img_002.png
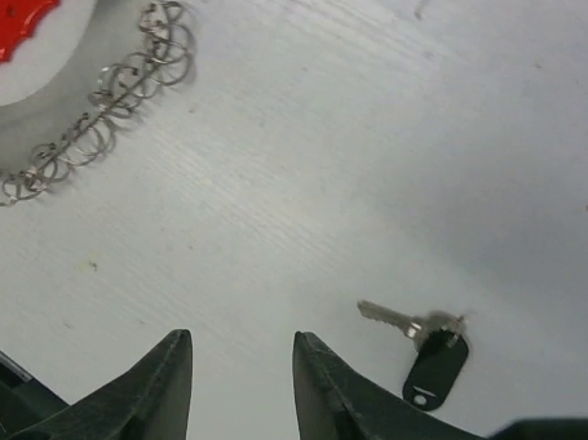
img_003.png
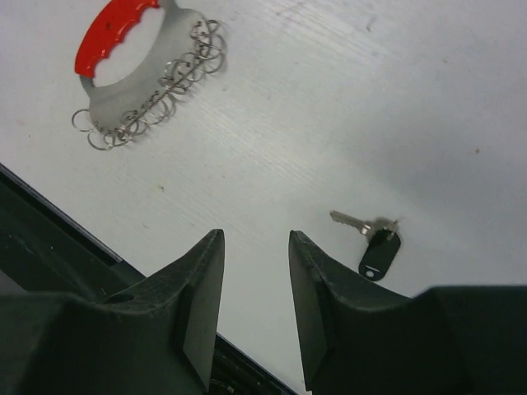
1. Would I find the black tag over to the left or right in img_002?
right
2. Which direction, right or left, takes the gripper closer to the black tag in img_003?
right
